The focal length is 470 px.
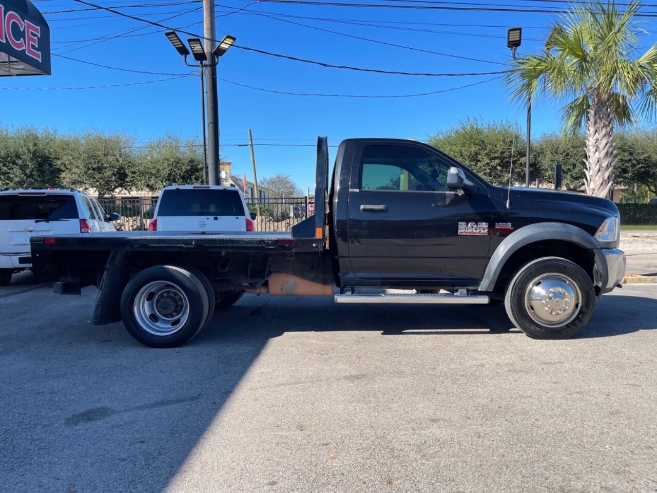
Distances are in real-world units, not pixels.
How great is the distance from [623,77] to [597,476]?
30.7 feet

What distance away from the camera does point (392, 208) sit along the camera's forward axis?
5289mm

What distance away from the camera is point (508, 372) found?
4457 mm

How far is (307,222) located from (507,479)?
3.27 m

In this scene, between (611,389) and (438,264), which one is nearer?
(611,389)

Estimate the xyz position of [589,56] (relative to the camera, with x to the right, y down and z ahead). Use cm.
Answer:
(549, -399, 988)

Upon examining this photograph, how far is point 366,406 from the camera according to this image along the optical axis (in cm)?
373

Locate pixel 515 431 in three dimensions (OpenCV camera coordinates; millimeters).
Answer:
(1316, 1302, 3314)

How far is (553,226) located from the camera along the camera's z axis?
205 inches

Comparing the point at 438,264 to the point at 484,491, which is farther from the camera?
the point at 438,264

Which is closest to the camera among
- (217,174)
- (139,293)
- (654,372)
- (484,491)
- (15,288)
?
(484,491)

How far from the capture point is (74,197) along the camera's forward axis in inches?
367

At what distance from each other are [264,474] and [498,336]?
380 cm

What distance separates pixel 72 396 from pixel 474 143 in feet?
87.6

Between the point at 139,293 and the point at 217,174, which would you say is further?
the point at 217,174

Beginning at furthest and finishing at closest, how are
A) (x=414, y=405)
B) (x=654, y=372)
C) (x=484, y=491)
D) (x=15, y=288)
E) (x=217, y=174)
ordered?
(x=217, y=174), (x=15, y=288), (x=654, y=372), (x=414, y=405), (x=484, y=491)

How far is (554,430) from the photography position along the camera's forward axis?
10.9ft

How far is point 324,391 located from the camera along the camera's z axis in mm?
4062

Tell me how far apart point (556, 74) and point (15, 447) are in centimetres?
1113

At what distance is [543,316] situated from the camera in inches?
210

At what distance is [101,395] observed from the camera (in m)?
4.03

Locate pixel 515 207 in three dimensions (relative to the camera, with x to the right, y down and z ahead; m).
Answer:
(2.11, -0.44, 5.31)

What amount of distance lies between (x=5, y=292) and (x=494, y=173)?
985 inches
